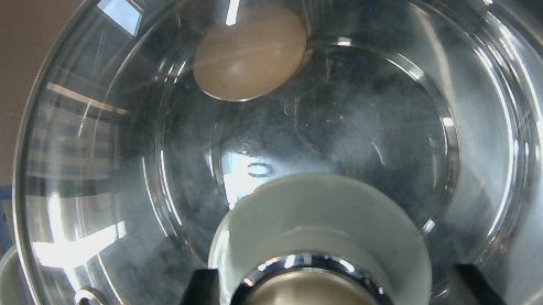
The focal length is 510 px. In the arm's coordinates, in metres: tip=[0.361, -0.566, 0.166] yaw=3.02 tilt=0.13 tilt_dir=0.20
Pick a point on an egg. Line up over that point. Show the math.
Egg: pixel (246, 57)
Spot straight below the gripper: (333, 289)
Offset right in the image ≈ -0.046 m
Offset up in the image ≈ 0.069 m
Image right, in the arm's axes = (cos(yaw), sin(yaw)) = (cos(3.02), sin(3.02)) = (-0.993, 0.121)
Image up, in the arm's axes = (-sin(yaw), cos(yaw)) = (-0.121, -0.993)
Move = offset right × image right + offset up × image up = -0.046 × (-0.993, 0.121) + 0.069 × (-0.121, -0.993) = (0.037, -0.074) m
Target = tip + move = (0.361, -0.566) + (0.037, -0.074) = (0.398, -0.640) m
Distance to move = √(0.037² + (-0.074)²) = 0.083 m
Lined up to begin with (within 0.02 m)? 0.083 ≥ 0.02, so no
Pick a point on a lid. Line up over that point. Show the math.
Lid: pixel (386, 41)
Spot straight below the gripper: (333, 289)
Offset right in the image ≈ 0.021 m
Offset up in the image ≈ 0.075 m
Image right, in the arm's axes = (cos(yaw), sin(yaw)) = (cos(3.02), sin(3.02)) = (-0.993, 0.121)
Image up, in the arm's axes = (-sin(yaw), cos(yaw)) = (-0.121, -0.993)
Move = offset right × image right + offset up × image up = 0.021 × (-0.993, 0.121) + 0.075 × (-0.121, -0.993) = (-0.030, -0.072) m
Target = tip + move = (0.361, -0.566) + (-0.030, -0.072) = (0.331, -0.638) m
Distance to move = √((-0.030)² + (-0.072)²) = 0.078 m
Lined up to begin with (within 0.02 m)? 0.078 ≥ 0.02, so no
